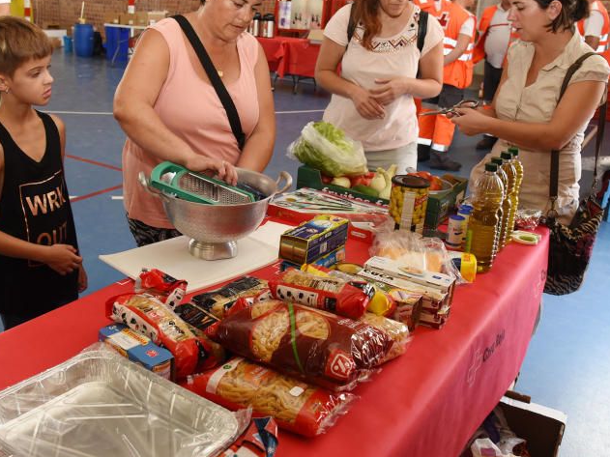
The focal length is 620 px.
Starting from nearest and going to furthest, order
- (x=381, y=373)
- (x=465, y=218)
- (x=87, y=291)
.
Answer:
(x=381, y=373), (x=465, y=218), (x=87, y=291)

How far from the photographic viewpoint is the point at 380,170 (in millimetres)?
2463

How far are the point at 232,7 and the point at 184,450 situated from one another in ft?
4.36

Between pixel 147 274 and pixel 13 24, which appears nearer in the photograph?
pixel 147 274

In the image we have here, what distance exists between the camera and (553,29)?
2332 millimetres

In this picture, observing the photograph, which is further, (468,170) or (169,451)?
(468,170)

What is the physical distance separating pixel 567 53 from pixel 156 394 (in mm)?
2017

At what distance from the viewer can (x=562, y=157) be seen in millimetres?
2462

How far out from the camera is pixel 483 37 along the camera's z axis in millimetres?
7230

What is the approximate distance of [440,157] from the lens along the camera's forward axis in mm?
6539

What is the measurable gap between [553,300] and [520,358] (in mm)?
1847

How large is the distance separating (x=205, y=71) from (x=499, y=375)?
51.2 inches

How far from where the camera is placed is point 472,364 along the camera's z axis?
1.55 m

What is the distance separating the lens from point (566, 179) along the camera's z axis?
2.48 metres

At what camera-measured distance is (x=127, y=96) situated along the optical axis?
1850 mm

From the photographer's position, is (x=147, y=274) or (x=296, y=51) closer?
(x=147, y=274)

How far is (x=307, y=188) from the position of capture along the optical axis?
233cm

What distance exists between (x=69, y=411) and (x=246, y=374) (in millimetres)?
312

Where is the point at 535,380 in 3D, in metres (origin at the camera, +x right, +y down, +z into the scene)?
(1.09, 0.72, 3.04)

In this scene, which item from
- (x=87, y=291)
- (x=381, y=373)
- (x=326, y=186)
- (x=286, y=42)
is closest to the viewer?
(x=381, y=373)

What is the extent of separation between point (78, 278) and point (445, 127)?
5.10 m

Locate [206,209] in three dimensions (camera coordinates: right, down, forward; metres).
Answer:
(-0.24, -0.05, 1.52)

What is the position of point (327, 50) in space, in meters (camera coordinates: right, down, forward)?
(0.10, -0.82, 2.81)
